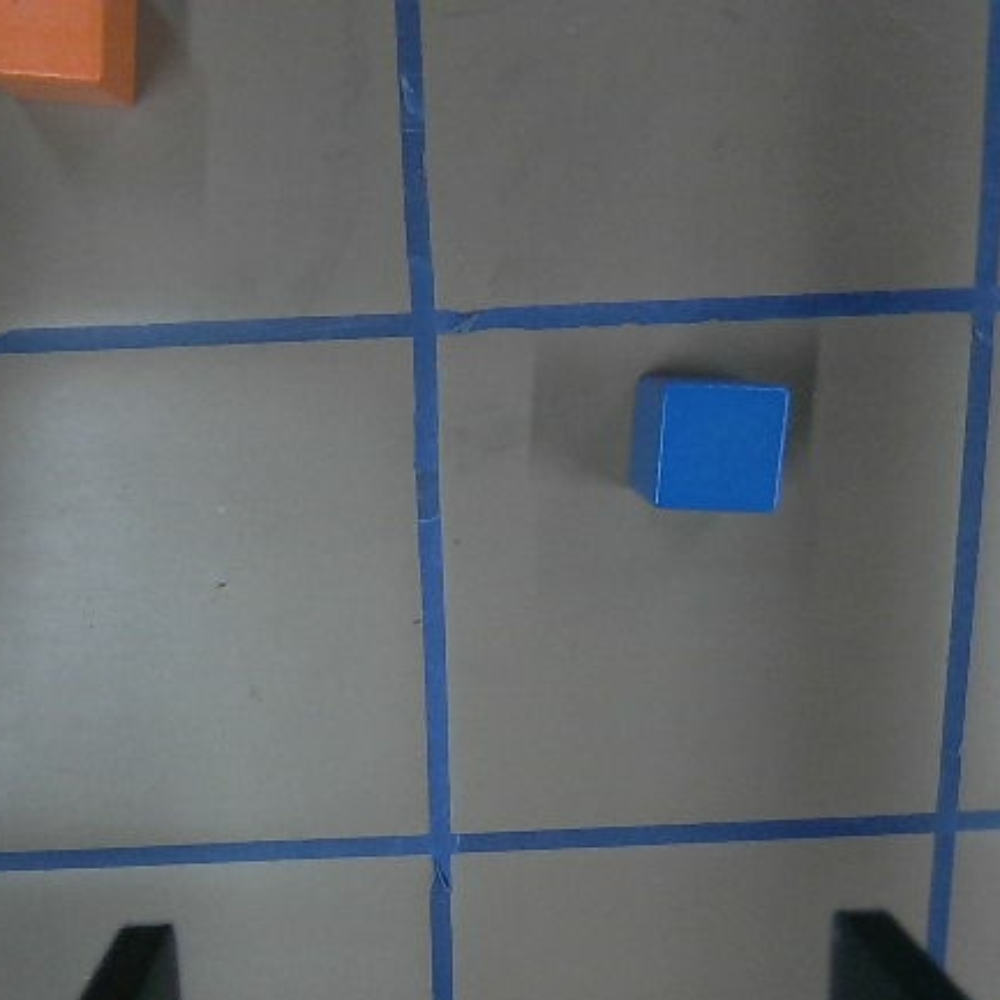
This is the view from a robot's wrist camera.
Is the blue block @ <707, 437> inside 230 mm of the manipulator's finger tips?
Nope

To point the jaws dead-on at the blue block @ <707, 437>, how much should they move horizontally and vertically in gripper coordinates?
Right 99 mm and up 80 mm

